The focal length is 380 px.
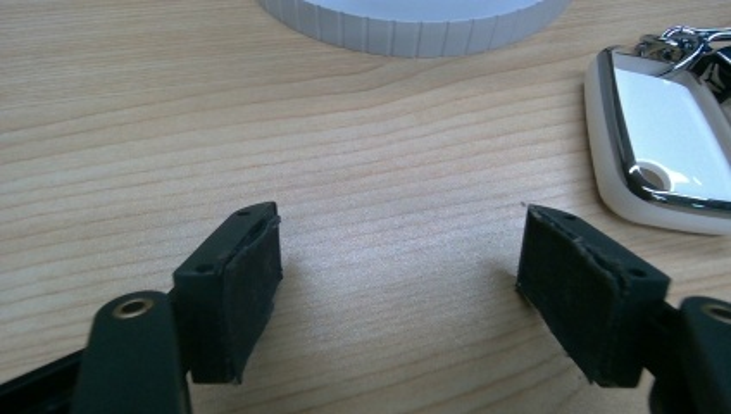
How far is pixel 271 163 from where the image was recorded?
125 millimetres

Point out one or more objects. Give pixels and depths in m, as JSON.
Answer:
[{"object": "key fob", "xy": [666, 142], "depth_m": 0.114}]

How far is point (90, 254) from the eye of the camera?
108 millimetres

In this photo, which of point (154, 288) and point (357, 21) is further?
point (357, 21)

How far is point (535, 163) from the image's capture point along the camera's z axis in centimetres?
12.6

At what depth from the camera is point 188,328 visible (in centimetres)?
6.4

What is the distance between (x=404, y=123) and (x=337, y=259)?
57 millimetres

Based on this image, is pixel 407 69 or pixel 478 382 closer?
pixel 478 382

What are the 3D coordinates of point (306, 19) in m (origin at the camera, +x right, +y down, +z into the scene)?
(-0.024, -0.077, 0.152)

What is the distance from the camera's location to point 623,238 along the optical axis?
0.367 feet

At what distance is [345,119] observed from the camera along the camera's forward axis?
0.441 feet

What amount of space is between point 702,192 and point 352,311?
4.08 inches

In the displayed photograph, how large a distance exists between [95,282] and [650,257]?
15.9cm

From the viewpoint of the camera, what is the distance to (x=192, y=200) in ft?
0.384

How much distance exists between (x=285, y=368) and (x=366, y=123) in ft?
0.275

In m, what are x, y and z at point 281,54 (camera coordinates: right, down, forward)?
(-0.034, -0.062, 0.152)

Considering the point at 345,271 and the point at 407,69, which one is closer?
the point at 345,271

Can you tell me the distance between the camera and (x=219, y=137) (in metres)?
0.130
